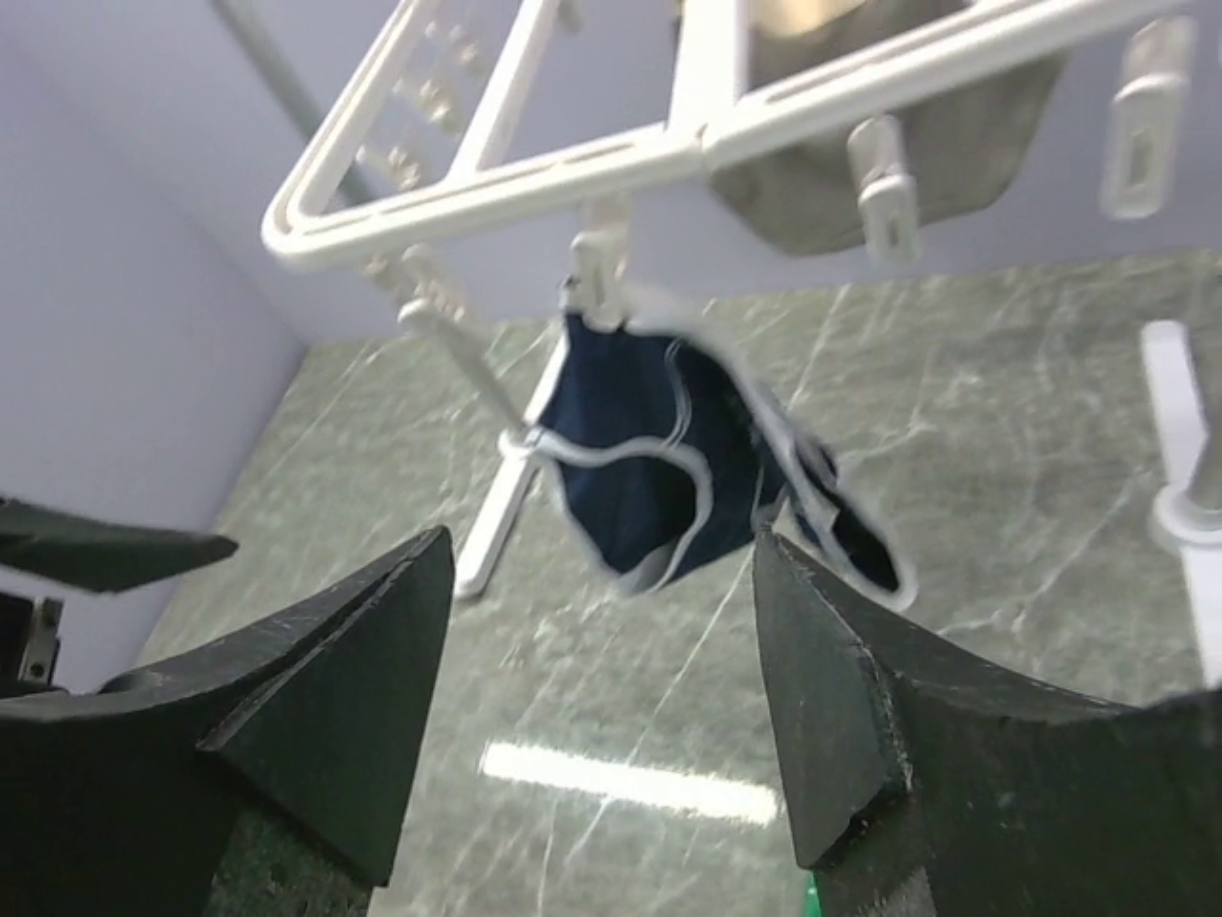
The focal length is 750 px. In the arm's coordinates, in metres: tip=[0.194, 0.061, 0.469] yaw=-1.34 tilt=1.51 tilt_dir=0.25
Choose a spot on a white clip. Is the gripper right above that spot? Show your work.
White clip: pixel (1156, 75)
Spot straight below the gripper: (873, 867)
Gap right in the picture: about 0.155 m
Gap up in the picture: about 0.144 m
Picture right, in the arm's axes = (cos(yaw), sin(yaw)) = (cos(-1.34), sin(-1.34)) = (0.229, -0.973)
Picture up, in the arm's axes = (-sin(yaw), cos(yaw)) = (0.973, 0.229)
Move = gap right * picture right + gap up * picture up = 0.155 * (0.229, -0.973) + 0.144 * (0.973, 0.229) = (0.176, -0.118) m
Target = tip + move = (0.194, 0.061) + (0.176, -0.118) = (0.370, -0.057) m
Distance to move = sqrt(0.176^2 + (-0.118)^2) = 0.212 m
Lined up (within 0.02 m)? 0.212 >= 0.02, so no
